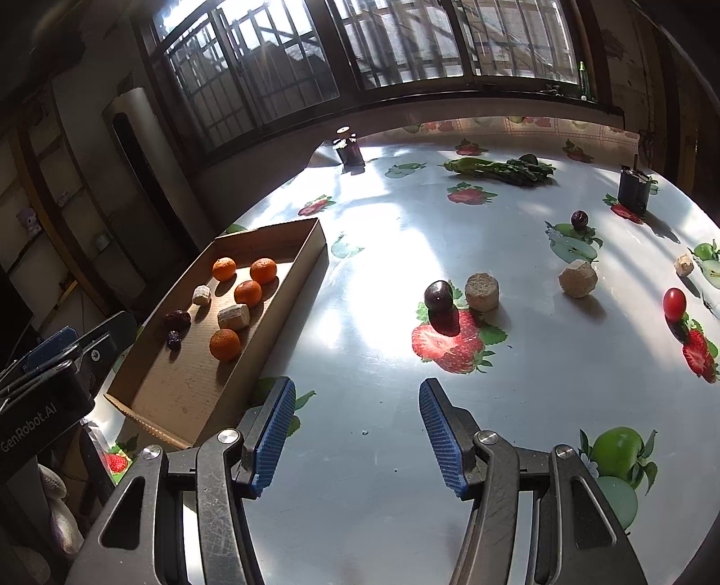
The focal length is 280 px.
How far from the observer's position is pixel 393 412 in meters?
0.17

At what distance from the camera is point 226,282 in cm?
35.9

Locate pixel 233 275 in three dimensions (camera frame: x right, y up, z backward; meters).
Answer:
(-0.172, 0.049, -0.360)

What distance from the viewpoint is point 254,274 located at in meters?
0.31

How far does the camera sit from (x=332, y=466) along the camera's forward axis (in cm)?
15.8

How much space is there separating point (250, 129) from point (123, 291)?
141.6 centimetres

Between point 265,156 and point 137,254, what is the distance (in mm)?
1118

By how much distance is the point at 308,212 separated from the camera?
0.46 metres

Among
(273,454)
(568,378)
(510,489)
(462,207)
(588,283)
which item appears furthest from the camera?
(462,207)

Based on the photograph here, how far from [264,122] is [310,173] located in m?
1.25

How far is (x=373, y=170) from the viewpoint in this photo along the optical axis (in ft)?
1.76

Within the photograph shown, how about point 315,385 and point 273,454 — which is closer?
point 273,454

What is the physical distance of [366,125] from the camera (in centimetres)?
112.9

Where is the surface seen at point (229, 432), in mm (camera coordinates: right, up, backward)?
(-41, -40, -77)

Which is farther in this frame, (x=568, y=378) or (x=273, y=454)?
(x=568, y=378)

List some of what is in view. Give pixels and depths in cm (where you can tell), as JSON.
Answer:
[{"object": "red tomato", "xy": [674, 303]}, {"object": "pale cylinder", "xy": [482, 291], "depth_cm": 20.0}, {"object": "dark plum", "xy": [438, 296], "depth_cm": 21.1}]

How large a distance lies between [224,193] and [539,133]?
74.80 inches

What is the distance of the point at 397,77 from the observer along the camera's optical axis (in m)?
1.00
